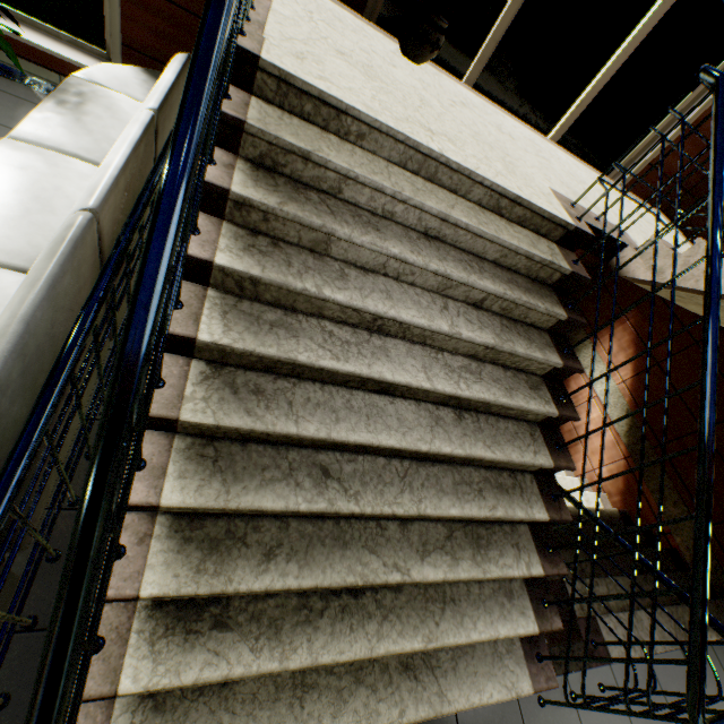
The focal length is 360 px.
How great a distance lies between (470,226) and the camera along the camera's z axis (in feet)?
7.17

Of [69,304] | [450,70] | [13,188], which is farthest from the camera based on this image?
[450,70]

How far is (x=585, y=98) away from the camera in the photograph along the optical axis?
421 centimetres

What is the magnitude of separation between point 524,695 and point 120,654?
7.33 feet

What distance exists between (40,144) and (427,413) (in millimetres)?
2965

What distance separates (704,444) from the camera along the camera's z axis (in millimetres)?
1794

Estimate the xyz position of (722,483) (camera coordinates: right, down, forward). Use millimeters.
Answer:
(4211, 1421, 4230)

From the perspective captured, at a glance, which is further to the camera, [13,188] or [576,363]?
[576,363]

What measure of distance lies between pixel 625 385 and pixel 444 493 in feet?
15.8

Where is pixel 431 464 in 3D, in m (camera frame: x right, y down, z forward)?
(0.41, 0.61, 2.15)

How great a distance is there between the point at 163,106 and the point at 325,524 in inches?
107

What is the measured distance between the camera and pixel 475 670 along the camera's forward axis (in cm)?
212

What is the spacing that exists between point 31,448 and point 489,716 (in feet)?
9.17

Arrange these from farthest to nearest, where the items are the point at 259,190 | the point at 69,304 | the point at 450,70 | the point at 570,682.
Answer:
the point at 450,70 → the point at 570,682 → the point at 259,190 → the point at 69,304

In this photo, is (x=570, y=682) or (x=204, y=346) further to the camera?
(x=570, y=682)

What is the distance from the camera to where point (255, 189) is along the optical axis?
1689 mm

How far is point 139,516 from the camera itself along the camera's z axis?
1.52 meters

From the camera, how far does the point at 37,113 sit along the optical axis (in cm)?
244

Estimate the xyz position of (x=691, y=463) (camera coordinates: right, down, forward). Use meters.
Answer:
(4.12, 1.26, 4.52)

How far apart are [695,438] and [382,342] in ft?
16.0

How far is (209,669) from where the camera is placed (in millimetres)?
1488

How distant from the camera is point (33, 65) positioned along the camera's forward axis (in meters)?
3.46

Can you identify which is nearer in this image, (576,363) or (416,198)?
(416,198)
